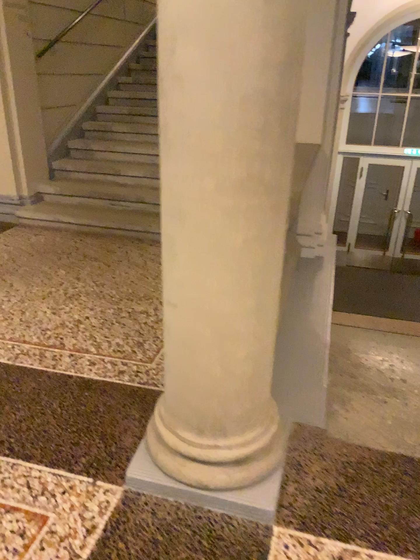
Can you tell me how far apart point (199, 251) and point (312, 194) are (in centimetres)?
251

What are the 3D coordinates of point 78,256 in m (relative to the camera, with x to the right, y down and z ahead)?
(-1.03, -0.14, 3.70)

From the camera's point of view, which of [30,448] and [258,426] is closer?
[258,426]

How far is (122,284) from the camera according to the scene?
10.6 ft

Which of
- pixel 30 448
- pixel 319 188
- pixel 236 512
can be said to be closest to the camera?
pixel 236 512

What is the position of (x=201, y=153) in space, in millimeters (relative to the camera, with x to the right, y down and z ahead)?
(-20, -312, 1206)

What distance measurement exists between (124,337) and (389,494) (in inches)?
59.3

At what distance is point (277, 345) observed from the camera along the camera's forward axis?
8.31ft

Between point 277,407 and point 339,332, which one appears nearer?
point 277,407

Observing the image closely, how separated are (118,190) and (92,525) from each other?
3325mm

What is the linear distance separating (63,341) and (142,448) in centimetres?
100

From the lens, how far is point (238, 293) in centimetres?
133

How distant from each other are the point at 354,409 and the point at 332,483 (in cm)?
48

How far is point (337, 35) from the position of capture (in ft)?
10.5

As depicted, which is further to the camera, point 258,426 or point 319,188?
point 319,188

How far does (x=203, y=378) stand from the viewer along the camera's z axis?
1.47 meters

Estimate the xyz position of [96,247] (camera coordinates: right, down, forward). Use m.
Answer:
(-0.94, -0.22, 3.88)

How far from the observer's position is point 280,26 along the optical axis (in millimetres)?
1071

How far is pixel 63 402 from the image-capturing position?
207 cm

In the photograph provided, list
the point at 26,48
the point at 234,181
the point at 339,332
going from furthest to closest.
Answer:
1. the point at 339,332
2. the point at 26,48
3. the point at 234,181

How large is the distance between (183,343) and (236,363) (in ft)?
0.57

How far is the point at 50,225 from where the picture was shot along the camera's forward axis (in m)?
4.26

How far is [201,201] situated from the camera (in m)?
1.26
